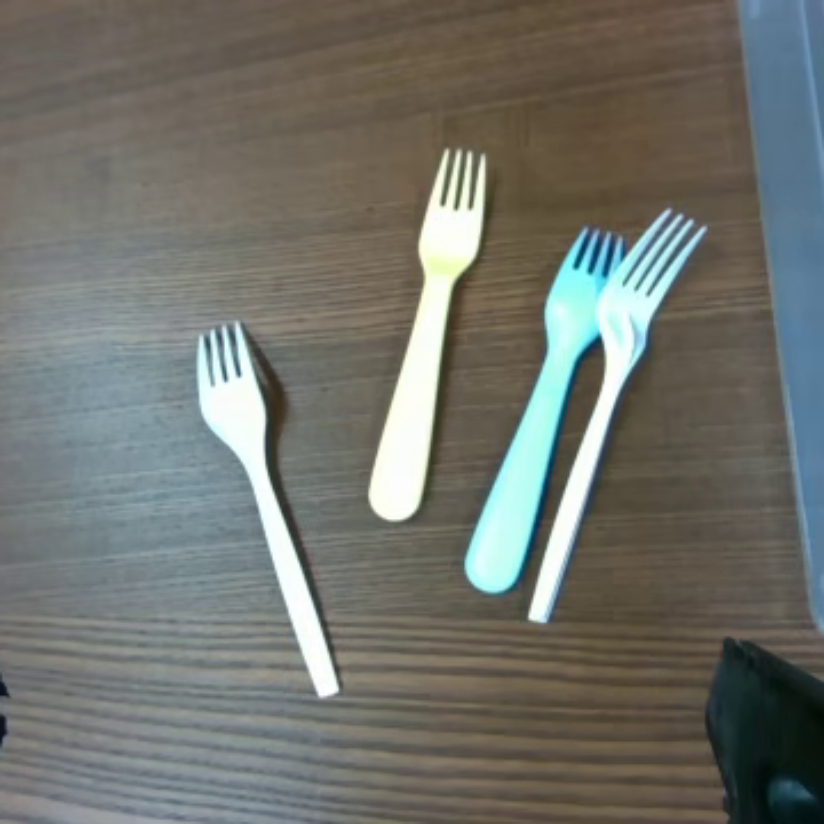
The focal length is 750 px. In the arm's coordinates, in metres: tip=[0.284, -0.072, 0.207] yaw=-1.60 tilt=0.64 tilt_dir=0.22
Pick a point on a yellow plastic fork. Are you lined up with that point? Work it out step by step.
Yellow plastic fork: pixel (456, 202)
Where the gripper would land if lowered vertically: (451, 580)
Offset right in the image ≈ 0.004 m
Offset up in the image ≈ 0.163 m
Image right, in the arm's axes = (cos(yaw), sin(yaw)) = (cos(-1.60), sin(-1.60)) = (-0.029, -1.000)
Image up, in the arm's axes = (-sin(yaw), cos(yaw)) = (1.000, -0.029)
Move = offset right × image right + offset up × image up = 0.004 × (-0.029, -1.000) + 0.163 × (1.000, -0.029) = (0.163, -0.009) m
New position = tip + move = (0.284, -0.072) + (0.163, -0.009) = (0.447, -0.081) m
Distance to move = √(0.163² + (-0.009)²) = 0.163 m
Lined up (within 0.02 m)? 0.163 ≥ 0.02, so no
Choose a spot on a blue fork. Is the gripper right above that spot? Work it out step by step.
Blue fork: pixel (511, 506)
Where the gripper would land if lowered vertically: (451, 580)
Offset right in the image ≈ 0.024 m
Offset up in the image ≈ 0.031 m
Image right, in the arm's axes = (cos(yaw), sin(yaw)) = (cos(-1.60), sin(-1.60)) = (-0.029, -1.000)
Image up, in the arm's axes = (-sin(yaw), cos(yaw)) = (1.000, -0.029)
Move = offset right × image right + offset up × image up = 0.024 × (-0.029, -1.000) + 0.031 × (1.000, -0.029) = (0.030, -0.025) m
New position = tip + move = (0.284, -0.072) + (0.030, -0.025) = (0.314, -0.097) m
Distance to move = √(0.030² + (-0.025)²) = 0.039 m
Lined up (within 0.02 m)? 0.039 ≥ 0.02, so no
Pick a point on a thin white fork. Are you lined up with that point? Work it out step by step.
Thin white fork: pixel (232, 403)
Where the gripper would land if lowered vertically: (451, 580)
Offset right in the image ≈ -0.093 m
Offset up in the image ≈ 0.074 m
Image right, in the arm's axes = (cos(yaw), sin(yaw)) = (cos(-1.60), sin(-1.60)) = (-0.029, -1.000)
Image up, in the arm's axes = (-sin(yaw), cos(yaw)) = (1.000, -0.029)
Move = offset right × image right + offset up × image up = -0.093 × (-0.029, -1.000) + 0.074 × (1.000, -0.029) = (0.077, 0.091) m
New position = tip + move = (0.284, -0.072) + (0.077, 0.091) = (0.361, 0.019) m
Distance to move = √(0.077² + 0.091²) = 0.119 m
Lined up (within 0.02 m)? 0.119 ≥ 0.02, so no
